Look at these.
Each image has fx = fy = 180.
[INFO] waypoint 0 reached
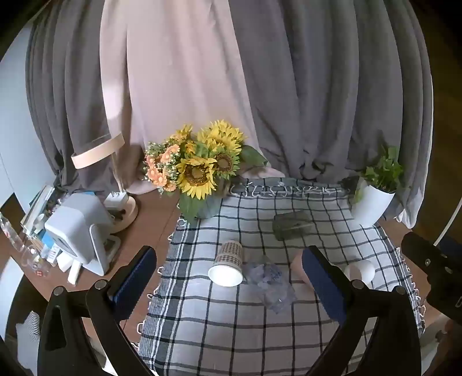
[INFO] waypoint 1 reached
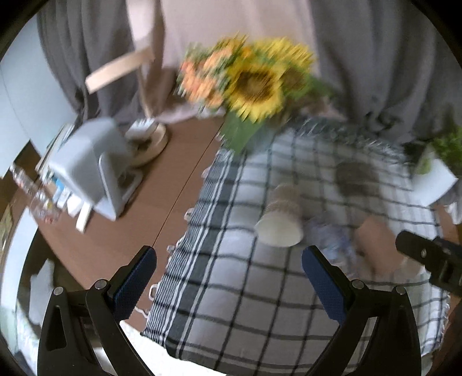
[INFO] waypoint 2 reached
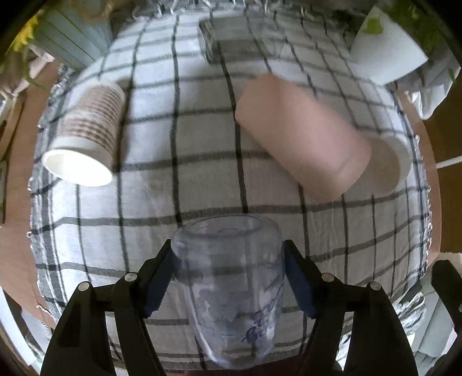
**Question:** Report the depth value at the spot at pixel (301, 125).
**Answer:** 11.3 centimetres

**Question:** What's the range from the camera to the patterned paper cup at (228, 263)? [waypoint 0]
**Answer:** 34.5 centimetres

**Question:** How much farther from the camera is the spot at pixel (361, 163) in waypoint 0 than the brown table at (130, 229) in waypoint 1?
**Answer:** 21.4 centimetres

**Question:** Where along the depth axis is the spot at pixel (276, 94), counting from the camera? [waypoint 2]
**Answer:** 11.4 centimetres

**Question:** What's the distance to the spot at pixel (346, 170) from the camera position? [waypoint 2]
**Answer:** 10.6 centimetres

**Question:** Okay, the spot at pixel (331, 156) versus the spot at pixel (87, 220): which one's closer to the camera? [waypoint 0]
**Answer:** the spot at pixel (87, 220)

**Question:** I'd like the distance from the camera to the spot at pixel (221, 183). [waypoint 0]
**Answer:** 48.8 centimetres

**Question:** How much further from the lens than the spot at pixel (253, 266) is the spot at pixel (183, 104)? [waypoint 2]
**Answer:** 7.4 centimetres

